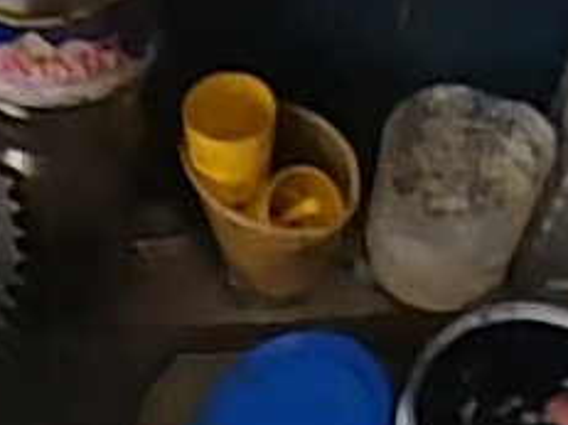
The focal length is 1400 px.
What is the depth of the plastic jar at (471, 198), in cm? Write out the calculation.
Edges: (480, 89), (415, 309)
Real size ~ 10.5 cm
Apparent size = sqrt((480 - 415)**2 + (309 - 89)**2) = 229 px
Distance from the camera = focal length * real size / apparent size = 1400 * 10.5 / 229 = 64.2 cm
